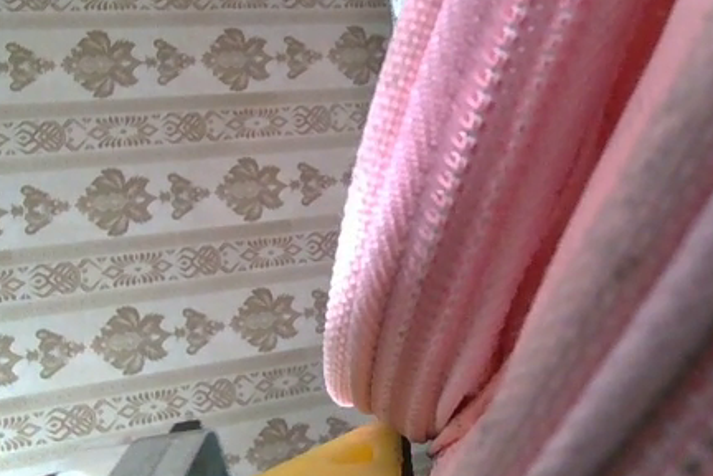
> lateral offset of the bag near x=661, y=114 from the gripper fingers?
Right: 1.8 cm.
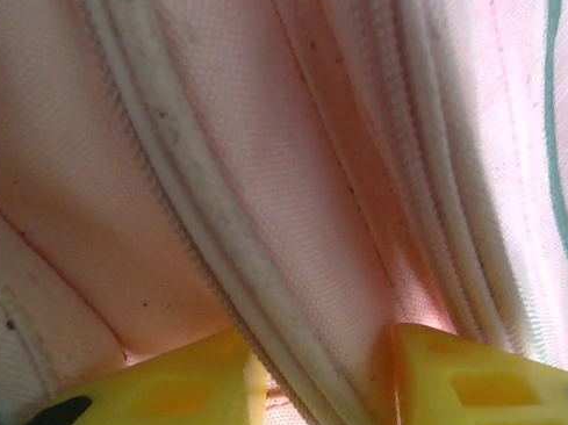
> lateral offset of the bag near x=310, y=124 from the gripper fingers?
Left: 0.4 cm.
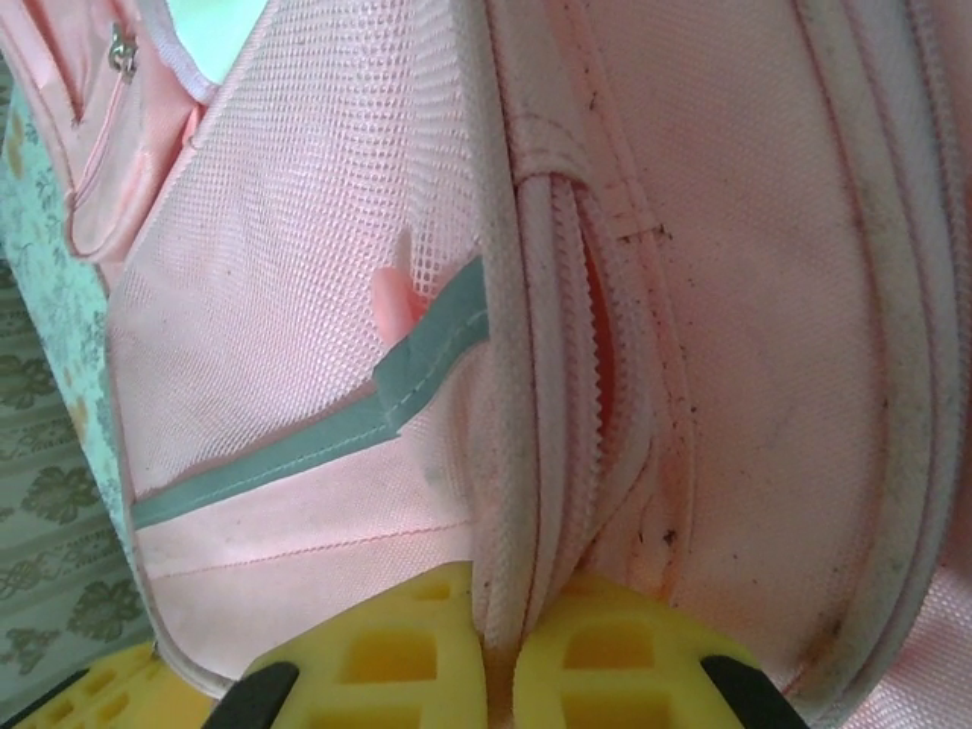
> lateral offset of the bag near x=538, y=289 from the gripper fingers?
Right: 0.4 cm.
